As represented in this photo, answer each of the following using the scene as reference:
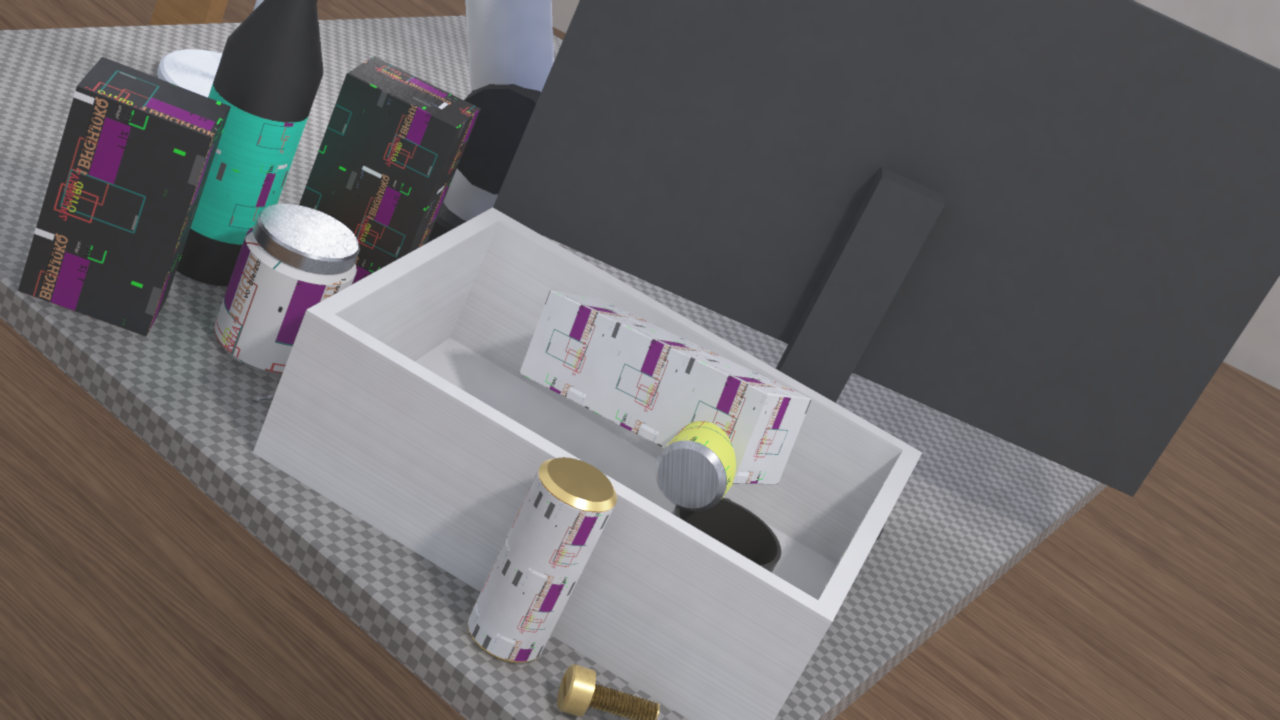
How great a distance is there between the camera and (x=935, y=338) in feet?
4.728

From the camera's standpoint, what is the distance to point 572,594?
1138 mm

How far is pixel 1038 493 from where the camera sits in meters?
1.671

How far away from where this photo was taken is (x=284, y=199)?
154.1 cm

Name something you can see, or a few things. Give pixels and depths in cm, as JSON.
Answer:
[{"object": "jar", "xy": [282, 282], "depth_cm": 124.2}]

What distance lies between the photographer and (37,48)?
5.236 feet

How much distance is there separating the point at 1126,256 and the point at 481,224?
523mm

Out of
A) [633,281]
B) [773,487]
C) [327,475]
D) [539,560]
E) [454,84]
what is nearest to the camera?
[539,560]

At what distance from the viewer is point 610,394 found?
4.113 ft

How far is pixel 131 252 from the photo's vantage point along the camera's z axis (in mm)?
1226

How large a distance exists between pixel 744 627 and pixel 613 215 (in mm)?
445

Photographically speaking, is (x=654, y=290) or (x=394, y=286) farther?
(x=654, y=290)

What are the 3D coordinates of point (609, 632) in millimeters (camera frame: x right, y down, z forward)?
(-20, 181, 1137)

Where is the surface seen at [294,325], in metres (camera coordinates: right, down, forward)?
(-0.254, -0.025, 1.260)

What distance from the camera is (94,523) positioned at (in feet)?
6.937

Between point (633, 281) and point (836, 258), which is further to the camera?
point (633, 281)

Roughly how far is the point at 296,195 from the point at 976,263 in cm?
61.1

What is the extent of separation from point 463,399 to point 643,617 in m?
0.185
